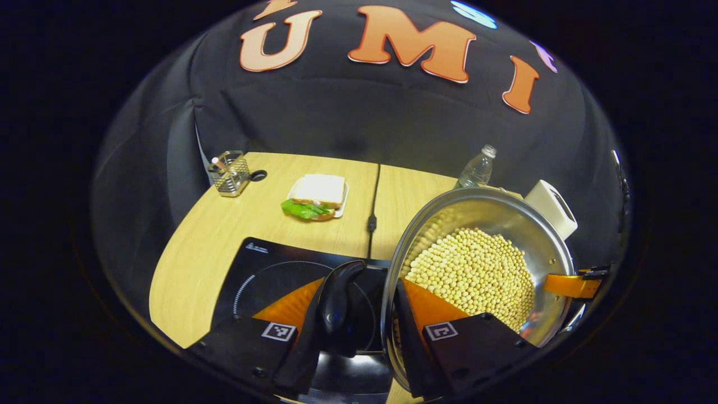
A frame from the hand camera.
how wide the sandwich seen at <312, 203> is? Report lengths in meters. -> 0.115
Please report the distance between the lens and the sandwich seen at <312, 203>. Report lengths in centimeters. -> 36.4
